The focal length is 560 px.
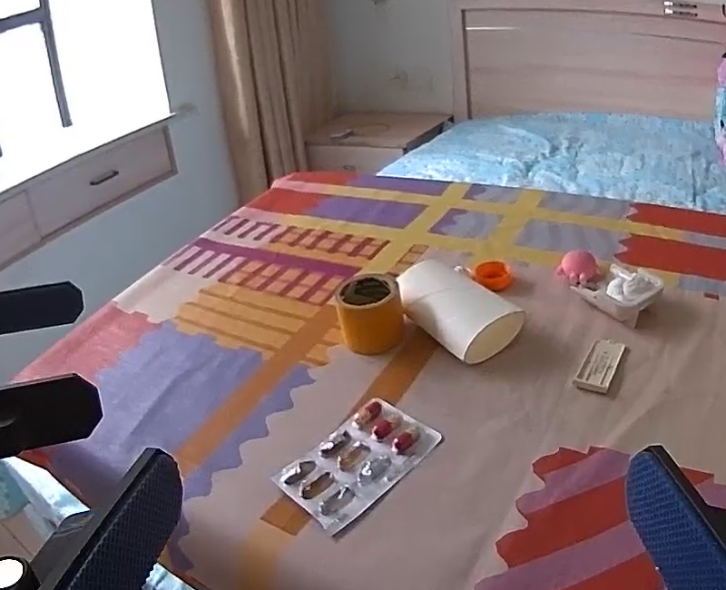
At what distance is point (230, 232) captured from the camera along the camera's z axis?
63.1 cm

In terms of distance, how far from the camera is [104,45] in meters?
1.854

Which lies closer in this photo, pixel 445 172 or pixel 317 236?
pixel 317 236

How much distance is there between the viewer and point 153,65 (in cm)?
170.3

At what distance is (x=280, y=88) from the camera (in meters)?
1.993

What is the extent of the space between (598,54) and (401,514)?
1990 mm

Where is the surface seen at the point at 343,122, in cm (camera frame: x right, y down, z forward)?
(-9.2, -74.1, 233.2)

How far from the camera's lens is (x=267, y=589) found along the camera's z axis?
267 mm

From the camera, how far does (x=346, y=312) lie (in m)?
0.393

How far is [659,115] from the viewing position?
177.6 cm

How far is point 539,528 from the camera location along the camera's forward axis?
257 millimetres

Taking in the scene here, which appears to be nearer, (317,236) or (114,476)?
(114,476)

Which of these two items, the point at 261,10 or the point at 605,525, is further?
the point at 261,10

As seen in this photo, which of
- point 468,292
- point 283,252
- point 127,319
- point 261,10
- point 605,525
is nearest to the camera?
point 605,525

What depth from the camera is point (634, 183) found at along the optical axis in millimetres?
1281

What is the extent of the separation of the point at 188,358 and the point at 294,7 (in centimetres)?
193.0

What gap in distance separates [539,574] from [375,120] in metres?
2.250

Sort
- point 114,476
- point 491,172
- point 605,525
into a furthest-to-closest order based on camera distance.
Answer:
point 491,172 > point 114,476 > point 605,525

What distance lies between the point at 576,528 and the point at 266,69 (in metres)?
1.962

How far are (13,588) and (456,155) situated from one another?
1673mm

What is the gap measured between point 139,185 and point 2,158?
0.700 metres

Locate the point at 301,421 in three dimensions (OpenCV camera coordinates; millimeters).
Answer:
(-41, 82, 357)

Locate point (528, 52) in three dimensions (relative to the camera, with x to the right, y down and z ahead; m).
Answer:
(0.614, -0.932, 1.919)
